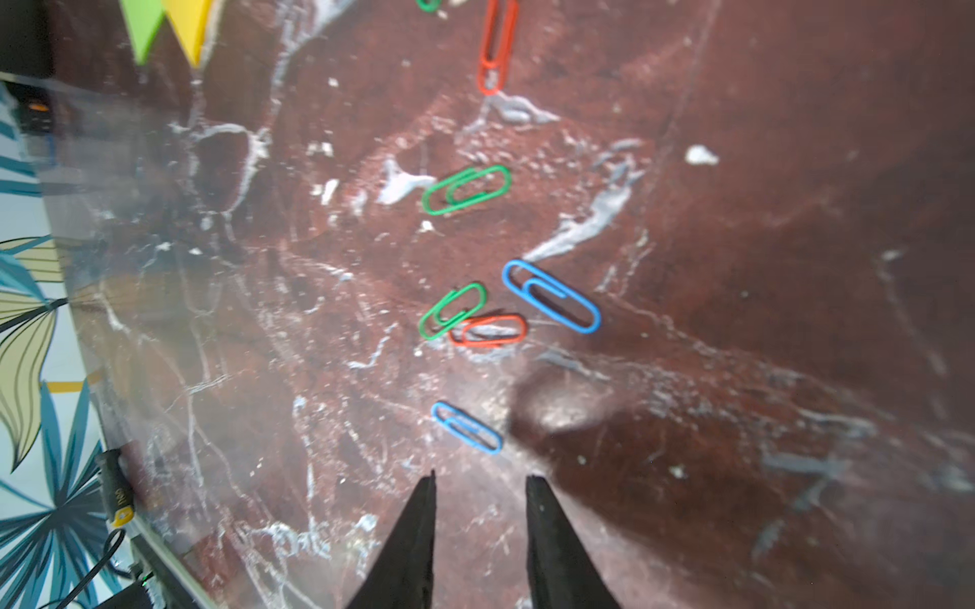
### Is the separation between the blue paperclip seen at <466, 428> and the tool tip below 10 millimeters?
No.

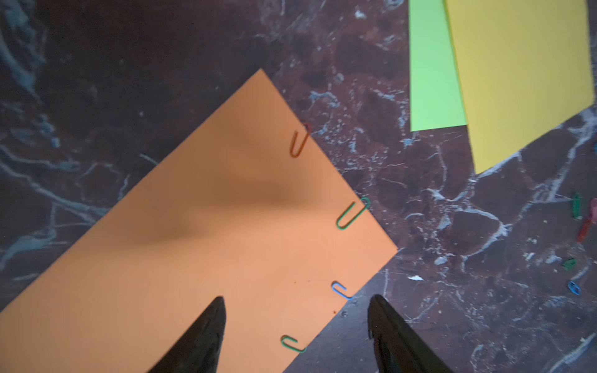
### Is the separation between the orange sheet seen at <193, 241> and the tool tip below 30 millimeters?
No.

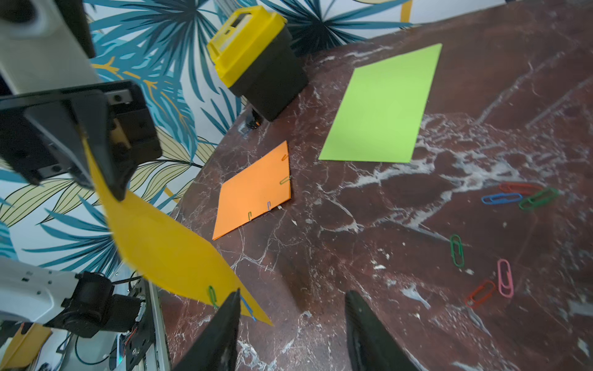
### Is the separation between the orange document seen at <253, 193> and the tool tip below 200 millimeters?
No.

